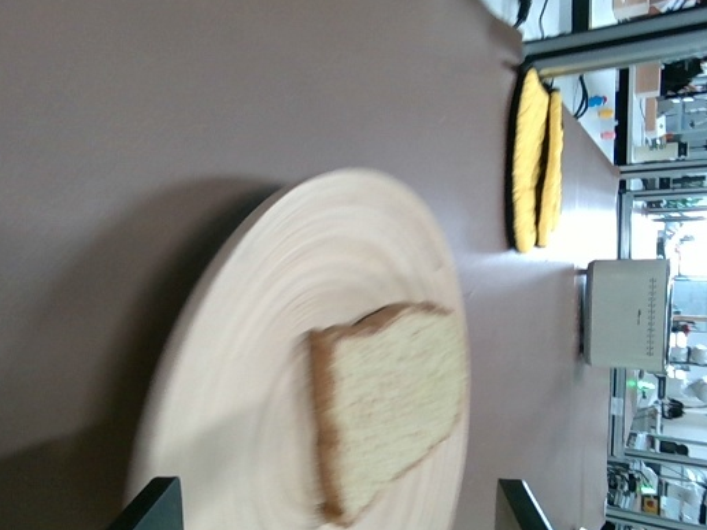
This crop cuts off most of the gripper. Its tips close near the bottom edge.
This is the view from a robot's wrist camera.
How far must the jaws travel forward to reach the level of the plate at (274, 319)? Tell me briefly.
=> 101 mm in the pointing direction.
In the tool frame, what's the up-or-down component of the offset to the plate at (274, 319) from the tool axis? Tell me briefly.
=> Target offset 49 mm up.
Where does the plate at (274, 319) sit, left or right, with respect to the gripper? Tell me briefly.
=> left
